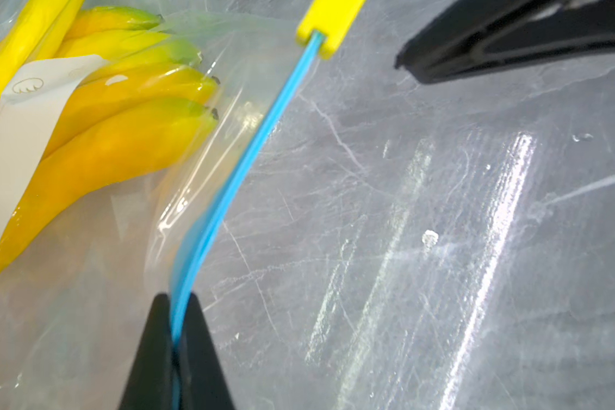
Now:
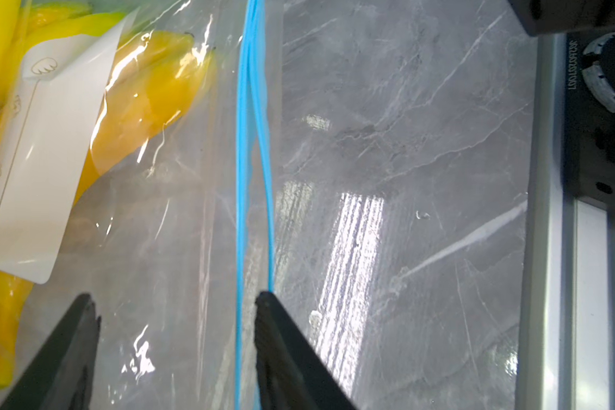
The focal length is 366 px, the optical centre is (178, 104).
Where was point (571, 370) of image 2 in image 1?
out of view
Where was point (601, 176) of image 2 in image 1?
moved
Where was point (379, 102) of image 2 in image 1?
hidden
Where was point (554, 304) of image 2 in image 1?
out of view
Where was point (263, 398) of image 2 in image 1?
on the gripper
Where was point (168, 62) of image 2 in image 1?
moved
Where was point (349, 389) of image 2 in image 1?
[468, 310]
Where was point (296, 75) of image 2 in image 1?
out of view
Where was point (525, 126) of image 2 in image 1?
out of view
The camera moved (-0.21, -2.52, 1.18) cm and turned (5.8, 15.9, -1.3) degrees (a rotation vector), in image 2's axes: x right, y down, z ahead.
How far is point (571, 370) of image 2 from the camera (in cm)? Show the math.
Same point in image 1: out of view, so can't triangulate
Estimated depth ≈ 22.4 cm
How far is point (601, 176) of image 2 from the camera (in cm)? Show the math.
Same point in image 1: it moved, so can't triangulate
Estimated depth ≈ 25.5 cm
